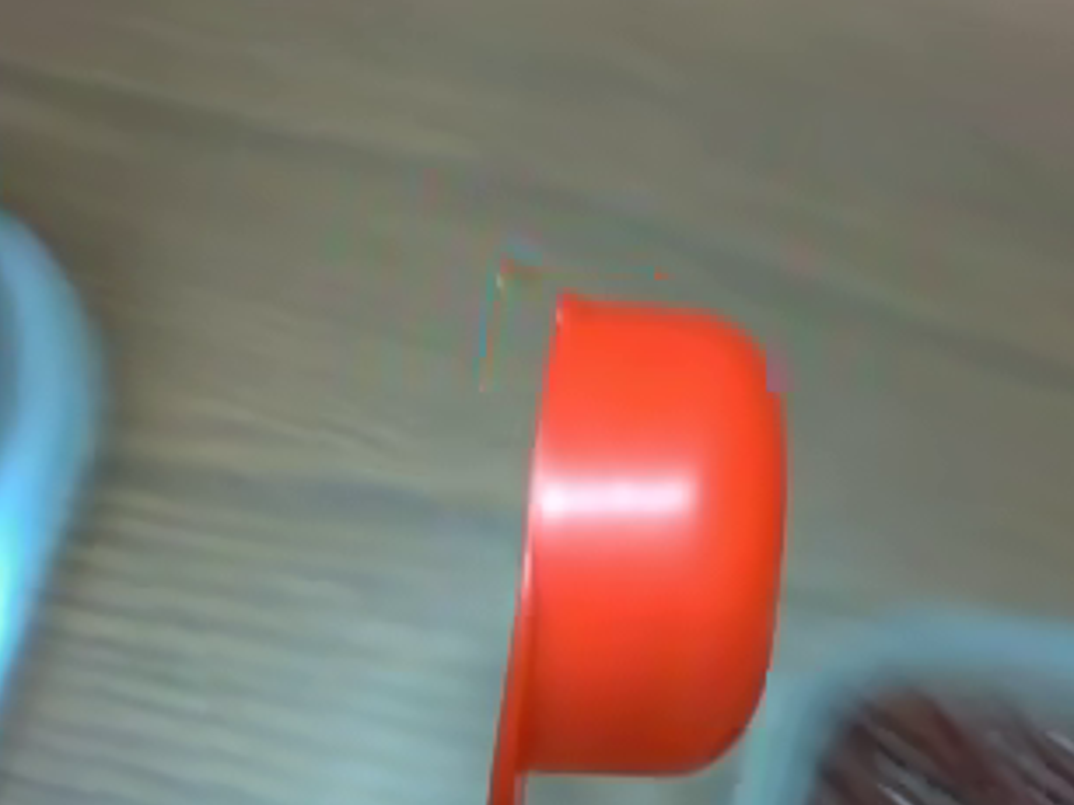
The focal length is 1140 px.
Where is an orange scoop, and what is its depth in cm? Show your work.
Location: (655, 481)
Opposite edges: (522, 590), (775, 623)
Apparent size = sqrt((775 - 522)^2 + (623 - 590)^2) = 255 px
True size: about 2.8 cm
Depth = focal length * true size / apparent size = 1140 * 2.8 / 255 = 12.5 cm
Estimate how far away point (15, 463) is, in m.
0.280
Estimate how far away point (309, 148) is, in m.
0.345
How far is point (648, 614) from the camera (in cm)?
12.1
